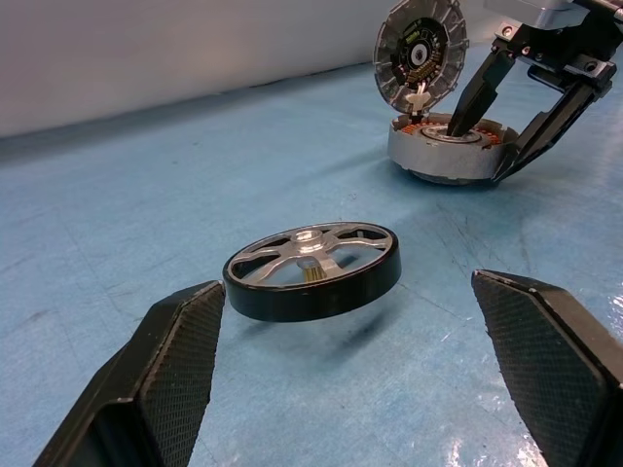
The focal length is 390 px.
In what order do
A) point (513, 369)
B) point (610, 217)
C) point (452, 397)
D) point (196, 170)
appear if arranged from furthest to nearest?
point (196, 170) > point (610, 217) > point (452, 397) > point (513, 369)

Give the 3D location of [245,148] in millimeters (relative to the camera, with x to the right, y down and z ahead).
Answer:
(-66, -92, 380)

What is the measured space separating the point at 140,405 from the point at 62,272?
0.20 meters

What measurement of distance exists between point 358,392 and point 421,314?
0.170ft

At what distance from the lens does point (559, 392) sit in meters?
0.07

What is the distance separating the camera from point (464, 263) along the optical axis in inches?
8.14

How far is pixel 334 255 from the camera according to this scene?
0.623ft

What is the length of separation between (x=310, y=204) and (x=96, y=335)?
0.15 meters

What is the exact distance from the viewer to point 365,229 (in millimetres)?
194

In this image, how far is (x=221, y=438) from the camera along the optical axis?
0.13 m

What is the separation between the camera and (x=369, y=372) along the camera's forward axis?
0.500ft

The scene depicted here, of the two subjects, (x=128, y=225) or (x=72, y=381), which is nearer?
(x=72, y=381)

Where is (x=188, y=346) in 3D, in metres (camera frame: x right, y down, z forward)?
(-0.026, 0.022, 0.080)

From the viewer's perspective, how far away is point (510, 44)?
249 mm

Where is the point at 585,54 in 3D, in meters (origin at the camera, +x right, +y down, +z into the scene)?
(0.167, -0.115, 0.229)

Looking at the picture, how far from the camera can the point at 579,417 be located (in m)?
0.06

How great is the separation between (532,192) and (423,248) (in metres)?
0.11

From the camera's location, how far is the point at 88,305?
195 mm

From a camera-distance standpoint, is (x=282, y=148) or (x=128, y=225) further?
(x=282, y=148)

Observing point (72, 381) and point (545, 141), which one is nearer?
point (72, 381)

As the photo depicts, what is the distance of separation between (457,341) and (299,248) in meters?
0.08

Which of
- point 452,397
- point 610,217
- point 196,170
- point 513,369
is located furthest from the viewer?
point 196,170

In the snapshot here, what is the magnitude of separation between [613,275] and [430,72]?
189 millimetres
